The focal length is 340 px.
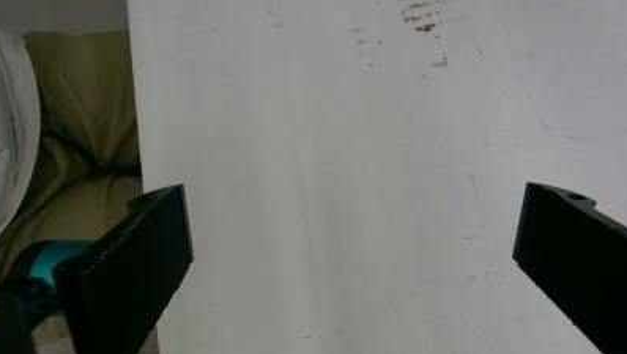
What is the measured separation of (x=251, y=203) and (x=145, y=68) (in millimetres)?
141

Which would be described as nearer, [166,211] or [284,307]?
[166,211]

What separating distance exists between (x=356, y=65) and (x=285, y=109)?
2.61 inches

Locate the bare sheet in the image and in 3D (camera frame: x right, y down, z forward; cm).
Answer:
(336, 143), at (1.7, -2.5, 25.3)

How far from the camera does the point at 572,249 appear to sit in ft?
0.248

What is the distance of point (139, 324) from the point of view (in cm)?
7.6

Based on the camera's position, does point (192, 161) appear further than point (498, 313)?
Yes

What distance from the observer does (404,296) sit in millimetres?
226

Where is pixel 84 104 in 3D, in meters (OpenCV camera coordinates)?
(-0.269, -0.085, 0.397)

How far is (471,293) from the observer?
0.225 meters

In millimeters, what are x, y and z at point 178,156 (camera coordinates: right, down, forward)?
(-100, -15, 253)

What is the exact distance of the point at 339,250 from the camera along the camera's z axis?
0.771 ft

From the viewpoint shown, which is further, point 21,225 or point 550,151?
point 21,225

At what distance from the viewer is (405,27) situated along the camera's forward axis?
27.4 cm

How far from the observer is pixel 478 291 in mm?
225

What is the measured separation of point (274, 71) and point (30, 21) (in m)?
1.220

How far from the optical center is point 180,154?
0.253 metres

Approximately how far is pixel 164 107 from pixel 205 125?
36 mm
